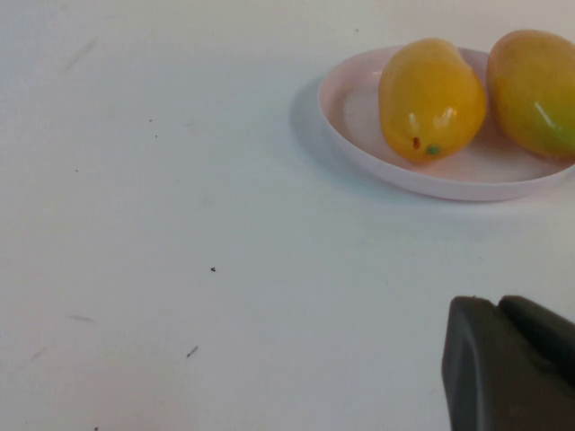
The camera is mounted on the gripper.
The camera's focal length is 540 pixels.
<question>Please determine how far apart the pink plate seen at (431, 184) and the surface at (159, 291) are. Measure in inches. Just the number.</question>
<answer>6.5</answer>
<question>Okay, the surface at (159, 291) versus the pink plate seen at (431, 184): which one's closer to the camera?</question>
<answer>surface at (159, 291)</answer>
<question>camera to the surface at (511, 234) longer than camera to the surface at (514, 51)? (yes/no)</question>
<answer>no</answer>
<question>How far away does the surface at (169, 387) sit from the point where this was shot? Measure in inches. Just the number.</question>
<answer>9.1</answer>
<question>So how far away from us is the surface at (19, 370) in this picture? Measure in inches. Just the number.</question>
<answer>9.4</answer>
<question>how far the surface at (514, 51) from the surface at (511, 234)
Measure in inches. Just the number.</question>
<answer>5.4</answer>
